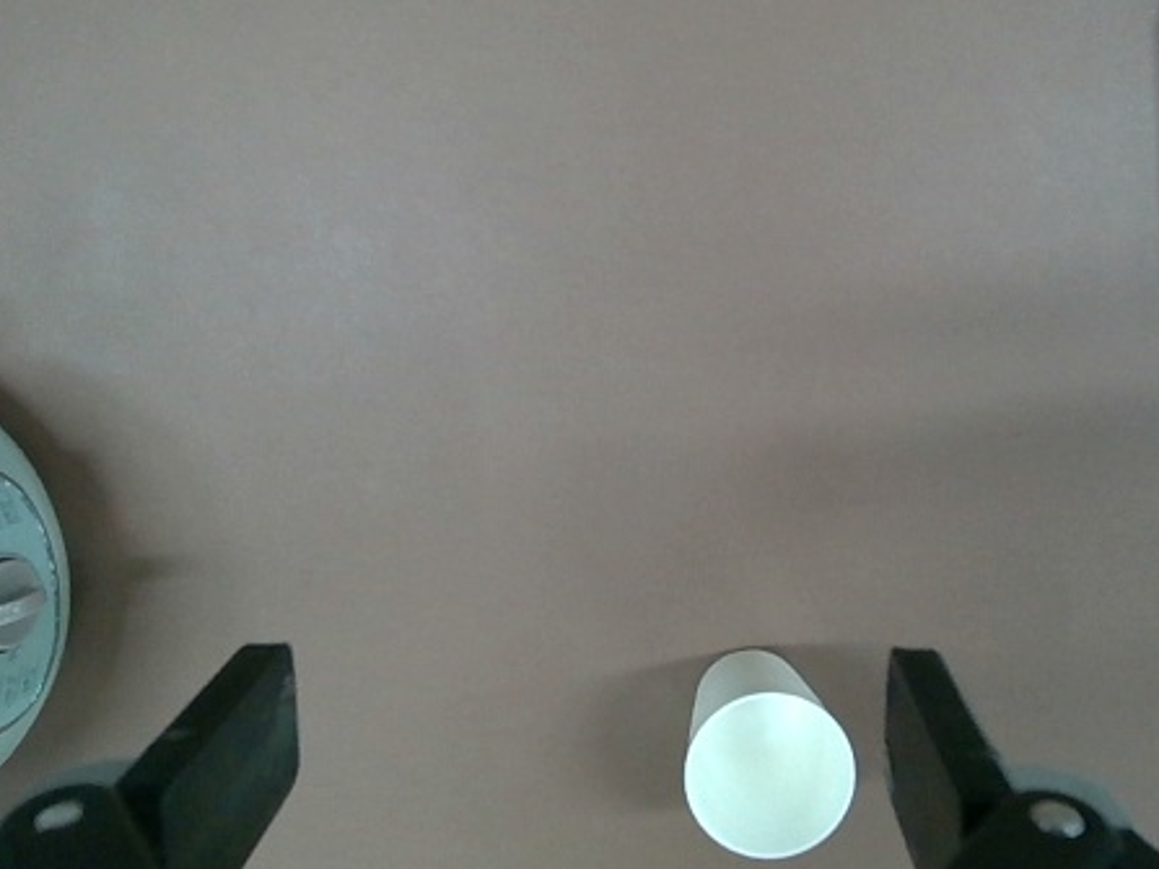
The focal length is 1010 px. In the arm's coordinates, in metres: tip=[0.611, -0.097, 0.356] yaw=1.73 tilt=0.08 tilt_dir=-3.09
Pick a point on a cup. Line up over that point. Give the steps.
Cup: at (768, 758)
Where the gripper would land: (629, 437)
Offset right in the picture ≈ 0.060 m
Offset up in the picture ≈ -0.132 m
Picture right, in the arm's axes = (cos(yaw), sin(yaw)) = (cos(1.73), sin(1.73)) = (-0.159, 0.987)
Picture up, in the arm's axes = (-sin(yaw), cos(yaw)) = (-0.987, -0.159)
Move = offset right * picture right + offset up * picture up = 0.060 * (-0.159, 0.987) + (-0.132) * (-0.987, -0.159) = (0.121, 0.080) m
New position = tip + move = (0.611, -0.097) + (0.121, 0.080) = (0.732, -0.017) m
Length of the move = sqrt(0.121^2 + 0.080^2) = 0.145 m
Lined up already (within 0.02 m)? 0.145 >= 0.02, so no
